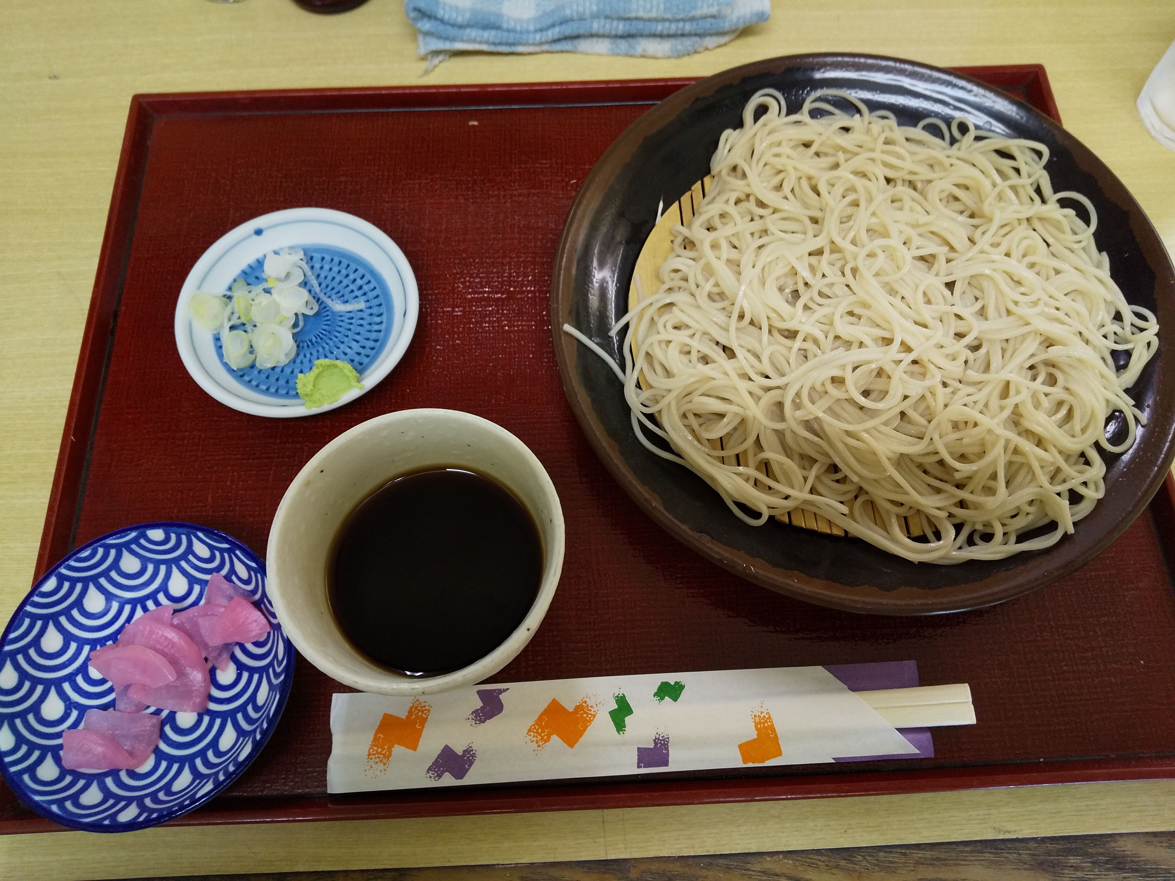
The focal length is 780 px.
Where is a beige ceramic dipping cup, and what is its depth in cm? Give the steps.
Location: (357, 483)
Opposite edges: (282, 624), (517, 438)
Size in the image = sqrt((517 - 282)**2 + (624 - 438)**2) = 300 px
Actual size ~ 7.7 cm
Depth = focal length * actual size / size in the image = 780 * 7.7 / 300 = 20.0 cm
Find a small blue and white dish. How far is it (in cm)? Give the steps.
Location: (321, 333)
Opposite edges: (180, 356), (410, 267)
Size in the image = sqrt((410 - 180)**2 + (356 - 267)**2) = 247 px
Actual size ~ 8.9 cm
Depth = focal length * actual size / size in the image = 780 * 8.9 / 247 = 28.1 cm
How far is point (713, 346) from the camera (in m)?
0.266
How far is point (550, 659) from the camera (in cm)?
25.1
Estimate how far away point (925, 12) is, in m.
0.354
